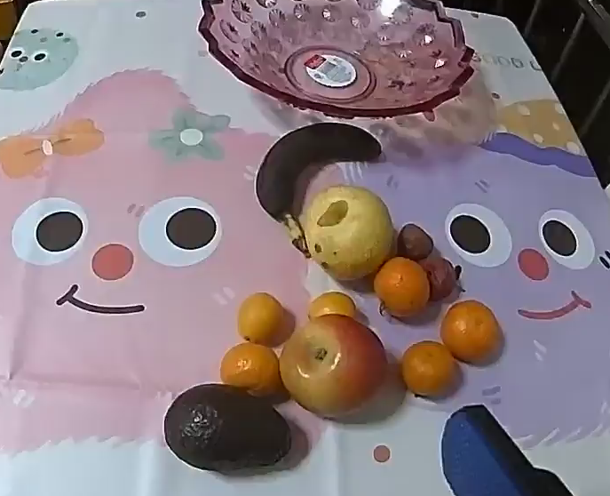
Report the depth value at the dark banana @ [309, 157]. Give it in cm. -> 47.8 cm
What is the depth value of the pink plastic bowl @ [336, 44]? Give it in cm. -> 59.7 cm
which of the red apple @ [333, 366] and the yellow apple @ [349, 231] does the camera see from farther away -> The yellow apple
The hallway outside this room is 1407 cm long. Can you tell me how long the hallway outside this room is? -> The hallway outside this room is 1407 cm long.
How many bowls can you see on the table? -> One bowl
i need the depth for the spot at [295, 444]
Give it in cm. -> 36.1 cm
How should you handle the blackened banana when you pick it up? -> Grip it gently around the middle, since it may be soft and could squash.
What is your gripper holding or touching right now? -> Nothing
